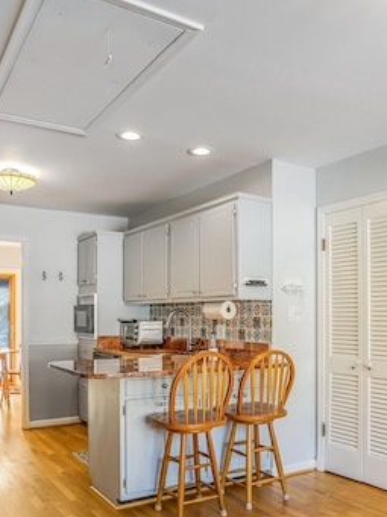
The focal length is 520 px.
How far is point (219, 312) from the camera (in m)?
4.180
